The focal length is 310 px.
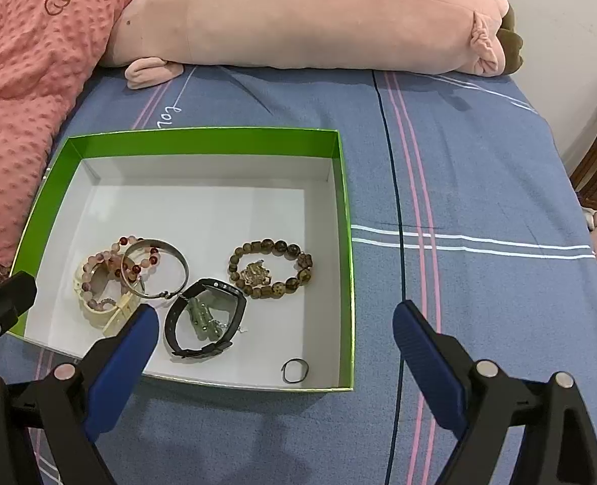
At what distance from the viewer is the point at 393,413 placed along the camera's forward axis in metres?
0.221

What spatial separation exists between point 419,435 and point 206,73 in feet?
1.671

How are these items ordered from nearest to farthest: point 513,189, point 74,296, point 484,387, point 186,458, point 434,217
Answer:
point 484,387, point 186,458, point 74,296, point 434,217, point 513,189

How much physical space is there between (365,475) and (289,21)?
483 mm

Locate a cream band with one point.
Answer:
[101,270]

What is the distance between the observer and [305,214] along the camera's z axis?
11.63 inches

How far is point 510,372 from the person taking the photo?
23.2 centimetres

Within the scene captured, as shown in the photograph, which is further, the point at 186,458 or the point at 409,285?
the point at 409,285

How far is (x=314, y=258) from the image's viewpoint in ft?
0.904

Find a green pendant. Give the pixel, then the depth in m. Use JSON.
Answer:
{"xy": [202, 326], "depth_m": 0.229}

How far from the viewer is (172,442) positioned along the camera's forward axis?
199 millimetres

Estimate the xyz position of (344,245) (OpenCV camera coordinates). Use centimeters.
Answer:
(3.3, 0.2, 22.2)

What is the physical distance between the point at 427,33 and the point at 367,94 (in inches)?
5.03

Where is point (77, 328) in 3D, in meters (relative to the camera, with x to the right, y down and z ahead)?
(-0.205, 0.085, 0.230)

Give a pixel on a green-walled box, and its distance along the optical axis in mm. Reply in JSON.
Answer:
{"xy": [346, 220], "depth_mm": 213}

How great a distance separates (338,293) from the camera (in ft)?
0.752

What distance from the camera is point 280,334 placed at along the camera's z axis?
0.807ft

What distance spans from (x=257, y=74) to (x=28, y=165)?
0.334m

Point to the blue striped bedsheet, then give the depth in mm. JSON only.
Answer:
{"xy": [460, 194], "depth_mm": 320}

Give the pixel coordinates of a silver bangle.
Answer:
(173, 252)

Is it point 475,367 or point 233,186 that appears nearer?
point 475,367

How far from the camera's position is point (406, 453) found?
0.204 metres

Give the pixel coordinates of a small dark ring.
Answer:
[296, 370]
